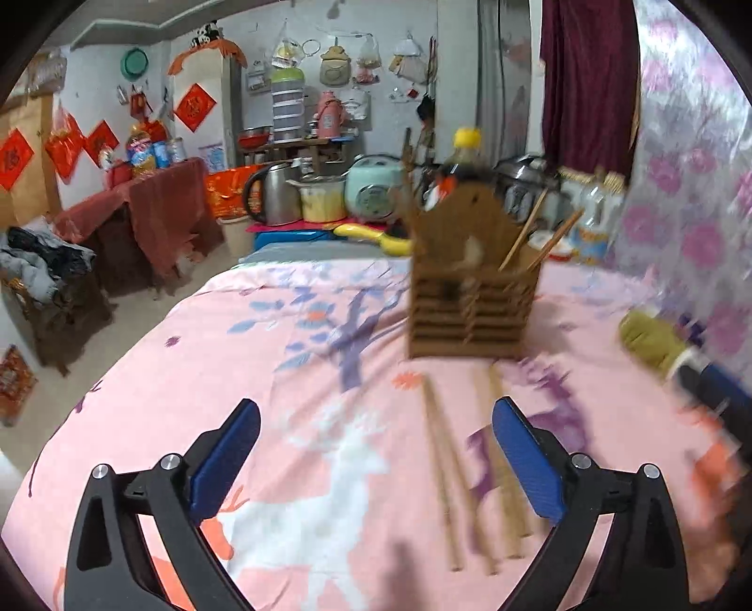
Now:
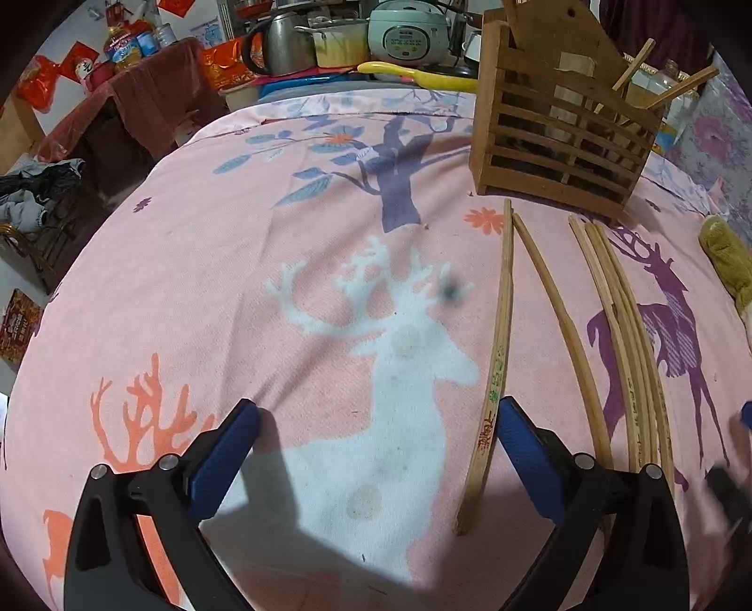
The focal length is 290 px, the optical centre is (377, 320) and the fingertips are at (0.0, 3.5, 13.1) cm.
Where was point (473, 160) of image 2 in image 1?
[406, 334]
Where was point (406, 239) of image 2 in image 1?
[353, 398]
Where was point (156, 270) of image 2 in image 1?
[196, 399]
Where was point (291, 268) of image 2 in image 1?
[287, 413]
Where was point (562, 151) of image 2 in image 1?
[463, 322]
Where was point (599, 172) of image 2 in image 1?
[495, 328]
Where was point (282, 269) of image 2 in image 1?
[282, 413]
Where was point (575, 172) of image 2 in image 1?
[477, 333]
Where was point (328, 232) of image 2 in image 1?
[308, 392]
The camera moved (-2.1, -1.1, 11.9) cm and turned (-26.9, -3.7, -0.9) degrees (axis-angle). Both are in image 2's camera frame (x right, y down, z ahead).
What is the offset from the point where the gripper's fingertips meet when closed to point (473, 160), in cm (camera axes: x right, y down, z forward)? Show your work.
Same point in image 1: (406, 334)
Lens distortion: too large to triangulate
Depth ≈ 20.0 cm
Right of the camera ≈ 7.8 cm
Down from the camera ≈ -13.0 cm
From the fingertips = (right, down, depth) - fingertips = (7.8, -13.0, 20.0) - (0.0, 3.5, 13.1) = (7.8, -16.5, 6.9) cm
If I closed now, would that point be between the fingertips? no
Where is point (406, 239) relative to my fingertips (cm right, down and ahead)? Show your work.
Same point in image 1: (353, 398)
Lens distortion: small
With the camera's turn undone = (353, 398) rotated by (26.9, 3.7, 0.9) degrees = (372, 259)
Parallax in x = 372 - 406 = -34 px
Pixels from centre = 372 - 377 = -5 px
Depth = (focal length × move right - pixels from centre × move ahead) / parallax = (290 × (-2.1) - (-5) × 11.9) / (-34) = (-609 - (-59.5)) / (-34) = -549.5 / (-34) = 16.2 cm
Right of the camera = (x - centre x) × depth / focal length = (406 - 377) × 16.2 / 290 = 1.6 cm
Down from the camera = (y - centre y) × depth / focal length = (239 - 320) × 16.2 / 290 = -4.5 cm
From the fingertips = (right, down, depth) - fingertips = (1.6, -4.5, 16.2) - (0.0, 3.5, 13.1) = (1.6, -8.0, 3.1) cm
If I closed now, would that point be between the fingertips? no
